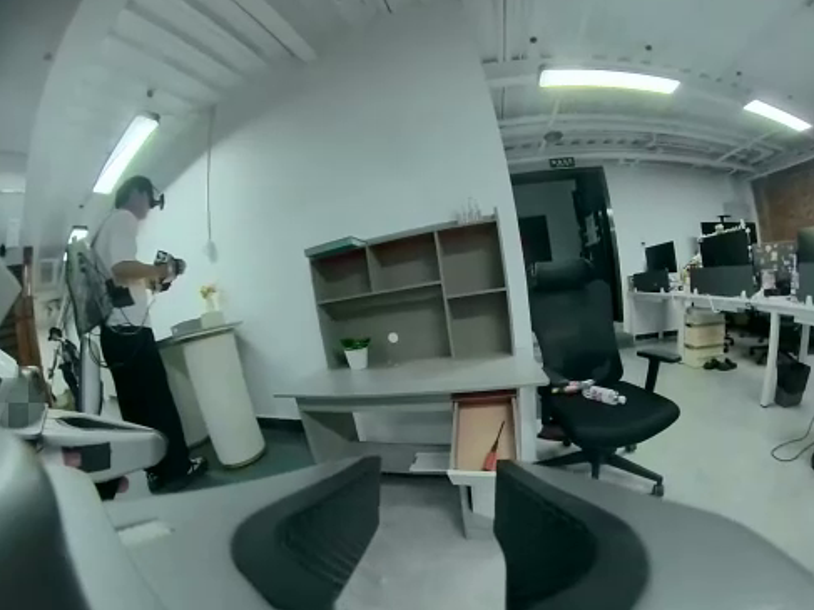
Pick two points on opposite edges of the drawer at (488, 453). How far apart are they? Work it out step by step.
True size ≈ 20.3 cm
Opposite edges: (451, 451), (515, 456)
Size in pixels = √((515 − 451)² + (456 − 451)²) = 64 px
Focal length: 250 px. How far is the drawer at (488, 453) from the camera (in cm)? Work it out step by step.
Depth = focal length × true size / size in pixels = 250 × 20.3 / 64 = 79.3 cm
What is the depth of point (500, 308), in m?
1.179
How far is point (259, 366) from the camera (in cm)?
156.7
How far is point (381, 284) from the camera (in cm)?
123.6
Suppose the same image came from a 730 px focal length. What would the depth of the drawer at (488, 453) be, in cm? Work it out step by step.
Depth = focal length × true size / size in pixels = 730 × 20.3 / 64 = 231.5 cm
